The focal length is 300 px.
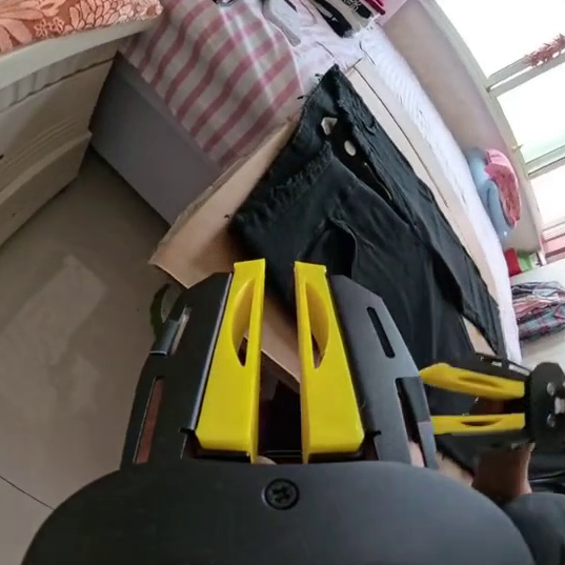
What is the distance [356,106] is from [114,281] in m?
0.820

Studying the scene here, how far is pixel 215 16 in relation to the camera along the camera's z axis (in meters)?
0.378

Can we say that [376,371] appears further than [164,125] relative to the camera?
No

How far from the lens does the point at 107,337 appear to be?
0.772 metres

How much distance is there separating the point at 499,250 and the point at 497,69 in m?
1.906

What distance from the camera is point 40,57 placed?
21.5 cm

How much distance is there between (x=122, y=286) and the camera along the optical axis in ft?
2.756

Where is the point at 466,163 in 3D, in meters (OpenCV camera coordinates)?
(1.833, -1.143, 2.456)

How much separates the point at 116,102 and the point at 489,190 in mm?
2936

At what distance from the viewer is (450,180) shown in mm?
1454

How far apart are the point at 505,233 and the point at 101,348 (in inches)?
135.34

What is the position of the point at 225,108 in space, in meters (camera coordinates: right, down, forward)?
(-0.108, -0.332, 0.501)

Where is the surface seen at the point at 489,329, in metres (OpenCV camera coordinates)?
(0.782, 0.187, 0.957)

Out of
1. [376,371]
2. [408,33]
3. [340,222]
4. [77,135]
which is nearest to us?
[376,371]

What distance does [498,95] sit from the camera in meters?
2.232

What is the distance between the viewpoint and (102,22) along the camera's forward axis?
0.248 metres

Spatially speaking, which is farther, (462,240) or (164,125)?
(462,240)

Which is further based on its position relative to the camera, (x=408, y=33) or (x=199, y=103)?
(x=408, y=33)

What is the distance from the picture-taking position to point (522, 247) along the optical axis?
318.4cm

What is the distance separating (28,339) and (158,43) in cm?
77.7

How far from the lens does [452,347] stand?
23.13 inches

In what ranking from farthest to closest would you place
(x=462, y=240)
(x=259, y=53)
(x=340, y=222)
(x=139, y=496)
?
1. (x=462, y=240)
2. (x=259, y=53)
3. (x=340, y=222)
4. (x=139, y=496)

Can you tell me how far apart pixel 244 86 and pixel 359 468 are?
0.559 meters
